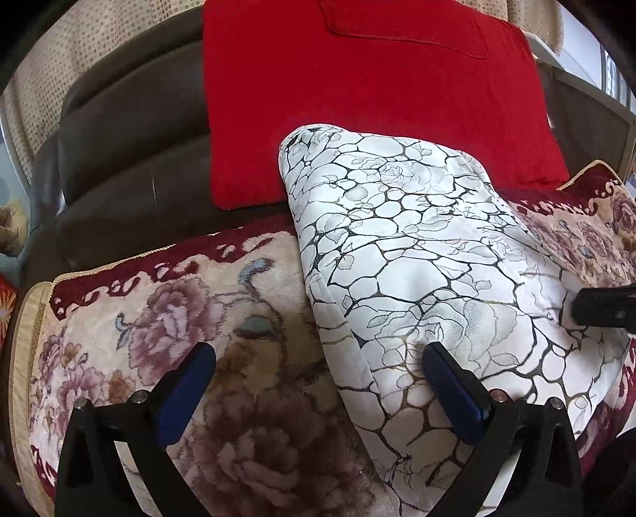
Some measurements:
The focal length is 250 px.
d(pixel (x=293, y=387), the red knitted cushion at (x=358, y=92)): 39.0 cm
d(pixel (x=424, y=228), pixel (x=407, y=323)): 8.1 cm
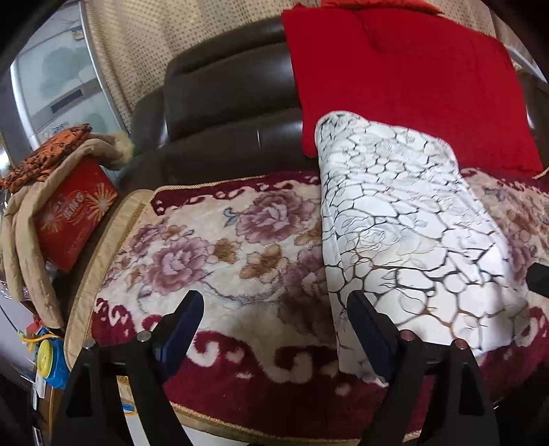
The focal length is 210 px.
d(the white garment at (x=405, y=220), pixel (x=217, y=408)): 28.7 cm
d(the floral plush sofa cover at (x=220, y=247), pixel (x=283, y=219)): 11.6 cm
